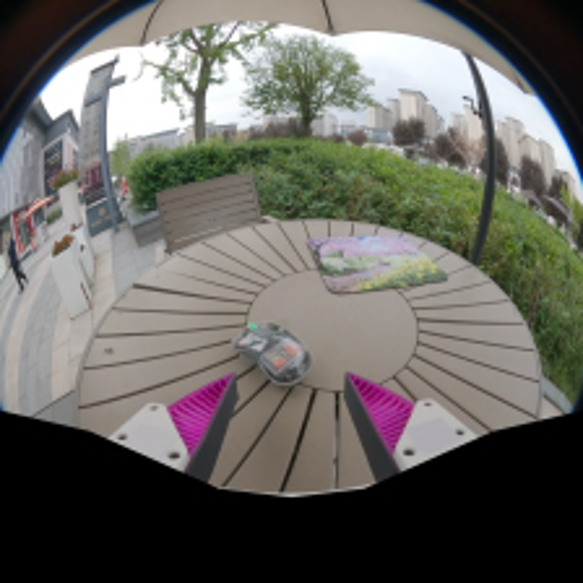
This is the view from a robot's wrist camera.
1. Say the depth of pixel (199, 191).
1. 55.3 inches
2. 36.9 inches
2
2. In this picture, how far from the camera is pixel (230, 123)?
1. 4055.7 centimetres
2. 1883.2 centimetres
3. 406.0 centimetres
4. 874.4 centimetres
3
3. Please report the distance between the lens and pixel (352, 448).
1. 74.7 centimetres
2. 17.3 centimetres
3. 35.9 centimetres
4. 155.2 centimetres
2
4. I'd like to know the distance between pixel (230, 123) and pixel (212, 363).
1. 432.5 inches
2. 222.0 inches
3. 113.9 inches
2
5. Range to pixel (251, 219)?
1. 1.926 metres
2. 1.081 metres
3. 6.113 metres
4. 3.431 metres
2
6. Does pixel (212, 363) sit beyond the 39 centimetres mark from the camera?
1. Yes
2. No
2
